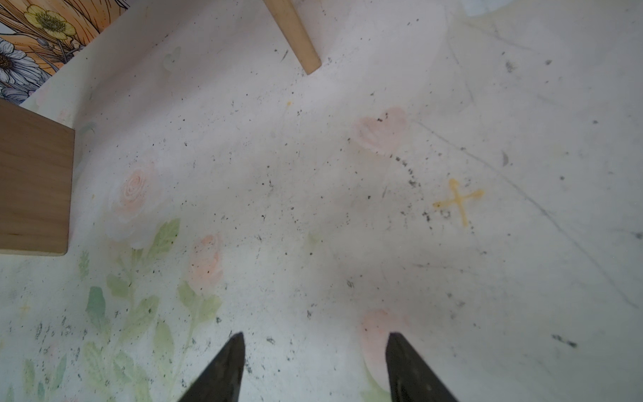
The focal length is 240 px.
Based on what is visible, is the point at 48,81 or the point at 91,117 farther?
the point at 48,81

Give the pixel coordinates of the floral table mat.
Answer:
(350, 206)

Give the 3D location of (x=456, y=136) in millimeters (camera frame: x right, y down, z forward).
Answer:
(83, -36, 149)

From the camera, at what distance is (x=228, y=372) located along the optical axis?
0.071m

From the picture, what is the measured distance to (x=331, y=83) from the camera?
19.6 cm

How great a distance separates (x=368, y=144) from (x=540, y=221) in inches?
4.03

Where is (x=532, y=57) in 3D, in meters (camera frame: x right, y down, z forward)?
(0.122, -0.077, 0.144)

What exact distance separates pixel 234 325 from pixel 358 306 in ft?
0.324

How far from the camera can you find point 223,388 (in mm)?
67

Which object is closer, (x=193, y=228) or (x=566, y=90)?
(x=566, y=90)

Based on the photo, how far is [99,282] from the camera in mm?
258

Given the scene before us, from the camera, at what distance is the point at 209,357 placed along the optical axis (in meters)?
0.179

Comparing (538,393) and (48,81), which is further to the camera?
(48,81)

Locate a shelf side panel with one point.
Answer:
(27, 177)

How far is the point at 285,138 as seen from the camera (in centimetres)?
20.1

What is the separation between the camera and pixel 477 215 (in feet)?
0.441

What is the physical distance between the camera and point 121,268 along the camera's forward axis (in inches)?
9.72

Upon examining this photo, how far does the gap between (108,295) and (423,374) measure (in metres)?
0.318

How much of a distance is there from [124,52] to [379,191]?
45.0cm
